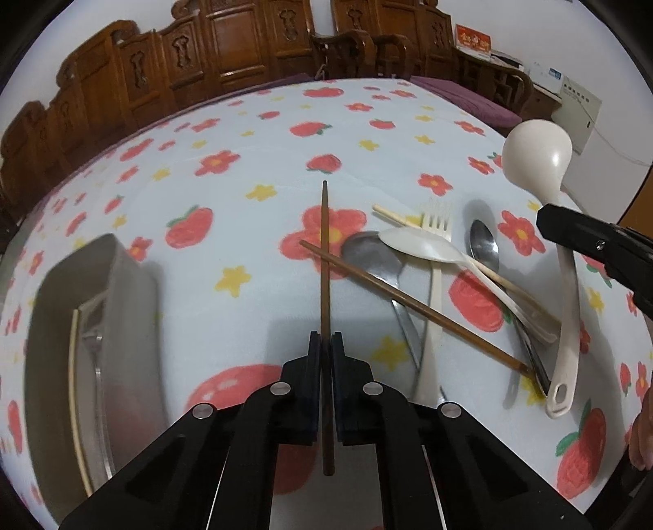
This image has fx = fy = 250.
[request] What is the depth value of the metal tray located at (122, 293)? Measure in millimetres. A rough figure will do.
[reply] Approx. 110 mm.
[request] What's the range from the camera to the brown chopstick located at (325, 253)? Measure in millimetres. A rough figure will do.
[reply] Approx. 165 mm.
[request] which one closer to camera, point (505, 391) or point (445, 221)?
[reply] Point (505, 391).
[request] whats closer to the camera point (198, 372) or point (393, 184)
[reply] Point (198, 372).
